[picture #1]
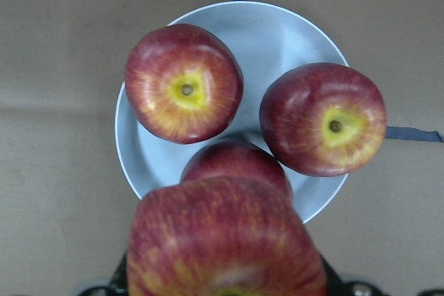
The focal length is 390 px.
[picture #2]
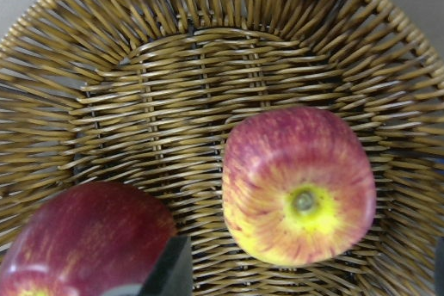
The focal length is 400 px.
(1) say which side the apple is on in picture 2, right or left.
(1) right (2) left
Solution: 1
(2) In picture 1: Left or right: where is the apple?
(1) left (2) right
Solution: 2
